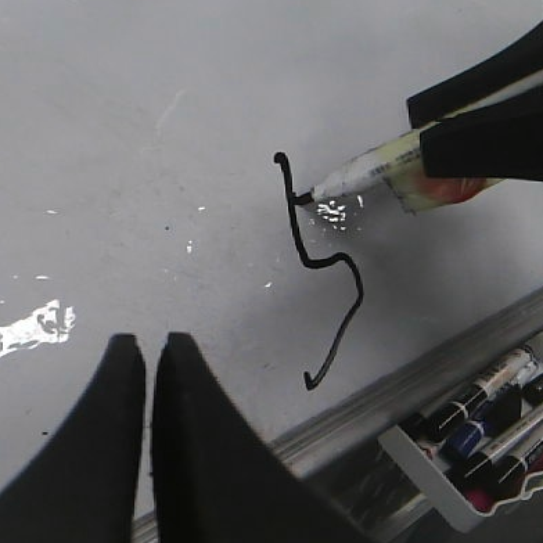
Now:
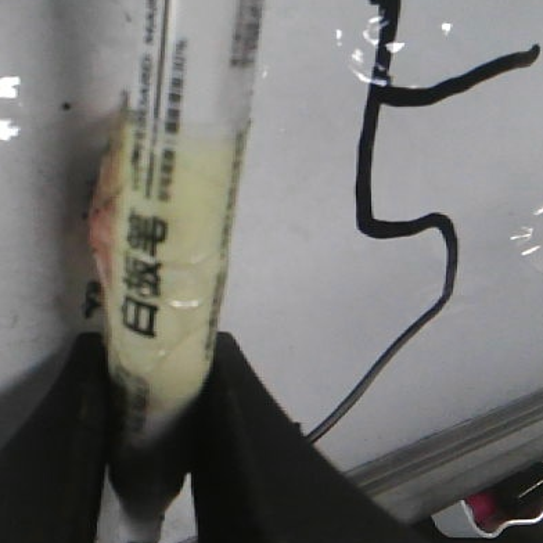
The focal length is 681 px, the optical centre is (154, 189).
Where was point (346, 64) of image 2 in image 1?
[273, 188]
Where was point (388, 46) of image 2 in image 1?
[288, 178]
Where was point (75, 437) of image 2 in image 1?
on the gripper
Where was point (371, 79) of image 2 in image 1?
[286, 193]
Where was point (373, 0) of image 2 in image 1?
[275, 162]
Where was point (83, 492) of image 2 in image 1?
on the gripper
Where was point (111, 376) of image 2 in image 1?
on the gripper
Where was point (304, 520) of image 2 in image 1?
on the gripper
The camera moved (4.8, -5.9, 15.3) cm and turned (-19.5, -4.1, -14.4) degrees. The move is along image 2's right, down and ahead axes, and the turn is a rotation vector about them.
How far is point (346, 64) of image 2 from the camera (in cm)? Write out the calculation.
Match in image 1: (273, 188)
Lens distortion: small
Corrected for the turn = (273, 188) rotated by (19.5, 4.1, 14.4) degrees = (358, -13)
Shift in y = -13 - 64 = -77 px
Pixels from centre = -13 - 189 = -202 px
Depth = (focal length * move down - pixels from centre * move ahead) / shift = (681 * (-5.9) - (-202) * 15.3) / (-77) = (-4017.9 - (-3090.6)) / (-77) = -927.3 / (-77) = 12.0 cm
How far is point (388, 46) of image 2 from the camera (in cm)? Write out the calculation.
Match in image 1: (288, 178)
Lens distortion: small
Corrected for the turn = (288, 178) rotated by (19.5, 4.1, 14.4) degrees = (378, -20)
Shift in y = -20 - 46 = -66 px
Pixels from centre = -20 - 189 = -209 px
Depth = (focal length * move down - pixels from centre * move ahead) / shift = (681 * (-5.9) - (-209) * 15.3) / (-66) = (-4017.9 - (-3197.7)) / (-66) = -820.2 / (-66) = 12.4 cm
